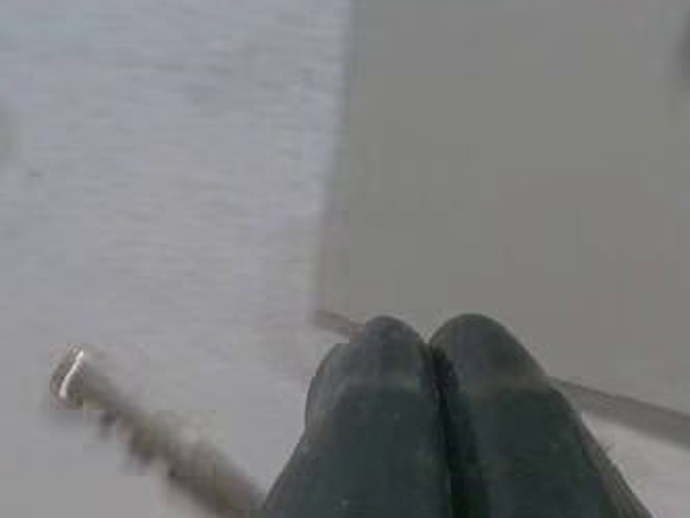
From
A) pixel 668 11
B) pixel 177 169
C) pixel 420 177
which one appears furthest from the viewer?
pixel 177 169

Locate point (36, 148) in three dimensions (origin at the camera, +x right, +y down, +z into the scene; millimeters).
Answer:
(-110, -39, 303)

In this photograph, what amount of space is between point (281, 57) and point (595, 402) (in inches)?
5.19

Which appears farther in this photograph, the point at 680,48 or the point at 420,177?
the point at 420,177

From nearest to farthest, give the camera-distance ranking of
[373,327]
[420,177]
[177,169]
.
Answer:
[373,327] < [420,177] < [177,169]

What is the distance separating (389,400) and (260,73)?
0.194m

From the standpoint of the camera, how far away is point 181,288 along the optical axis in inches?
11.27

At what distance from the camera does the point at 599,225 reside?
214 mm

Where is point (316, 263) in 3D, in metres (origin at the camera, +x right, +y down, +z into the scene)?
(-0.009, 0.001, 0.259)

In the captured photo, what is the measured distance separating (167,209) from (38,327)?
8.4cm

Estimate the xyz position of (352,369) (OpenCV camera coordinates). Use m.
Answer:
(0.001, 0.011, 0.082)

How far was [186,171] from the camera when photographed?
0.903ft

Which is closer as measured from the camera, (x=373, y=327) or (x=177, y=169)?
(x=373, y=327)

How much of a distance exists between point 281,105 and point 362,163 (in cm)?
3.1

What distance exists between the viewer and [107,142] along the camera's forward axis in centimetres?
28.8

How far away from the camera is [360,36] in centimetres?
23.5

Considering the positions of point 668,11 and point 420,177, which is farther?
point 420,177

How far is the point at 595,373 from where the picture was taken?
0.223 m

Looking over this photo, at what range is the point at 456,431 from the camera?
75mm

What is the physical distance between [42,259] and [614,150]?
8.25 inches

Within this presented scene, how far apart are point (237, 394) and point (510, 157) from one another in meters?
0.125

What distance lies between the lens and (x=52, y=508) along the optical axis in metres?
0.344

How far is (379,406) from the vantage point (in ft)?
0.239
